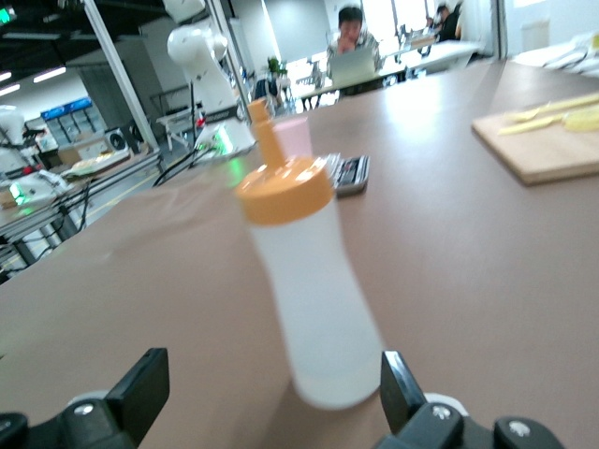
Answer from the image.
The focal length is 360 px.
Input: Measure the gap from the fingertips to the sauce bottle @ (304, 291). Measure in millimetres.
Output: Around 49 millimetres, I'd say.
